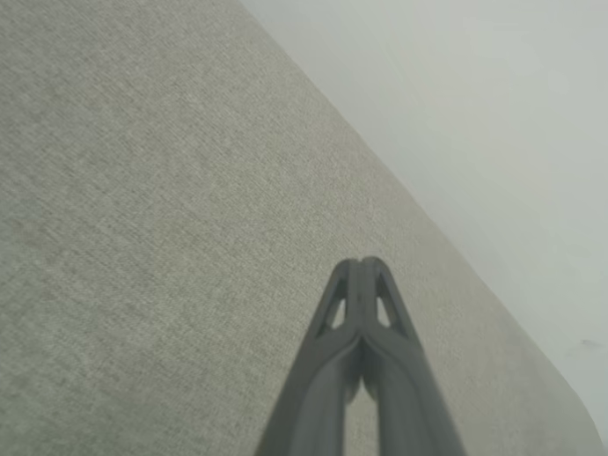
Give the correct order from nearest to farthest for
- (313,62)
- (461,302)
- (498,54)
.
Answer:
(461,302) → (498,54) → (313,62)

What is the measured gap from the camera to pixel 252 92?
315 mm

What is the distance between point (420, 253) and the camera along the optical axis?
14.78 inches

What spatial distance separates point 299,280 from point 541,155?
51.6 centimetres

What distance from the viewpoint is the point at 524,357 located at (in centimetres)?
43.7

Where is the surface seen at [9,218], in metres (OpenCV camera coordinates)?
(-0.101, -0.003, 0.164)

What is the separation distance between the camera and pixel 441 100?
1.943 ft

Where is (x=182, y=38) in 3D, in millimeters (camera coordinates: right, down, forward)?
(-75, -120, 289)

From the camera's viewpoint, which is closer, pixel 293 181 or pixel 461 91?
pixel 293 181

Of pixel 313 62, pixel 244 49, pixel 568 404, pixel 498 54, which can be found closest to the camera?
pixel 244 49

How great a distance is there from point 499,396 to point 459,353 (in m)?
0.062

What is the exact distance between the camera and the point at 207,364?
188 millimetres

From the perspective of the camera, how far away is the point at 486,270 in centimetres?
74.7

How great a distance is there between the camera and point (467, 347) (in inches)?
13.82

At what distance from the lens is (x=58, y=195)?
18.0cm

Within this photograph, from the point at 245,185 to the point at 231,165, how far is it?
13 mm

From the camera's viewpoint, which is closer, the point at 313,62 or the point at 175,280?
the point at 175,280

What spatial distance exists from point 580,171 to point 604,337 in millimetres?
402

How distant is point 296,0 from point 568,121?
0.406m

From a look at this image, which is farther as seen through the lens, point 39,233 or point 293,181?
point 293,181

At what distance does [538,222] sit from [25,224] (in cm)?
69.2

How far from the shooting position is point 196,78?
277mm

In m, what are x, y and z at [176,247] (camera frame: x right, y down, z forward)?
(-0.056, 0.009, 0.205)
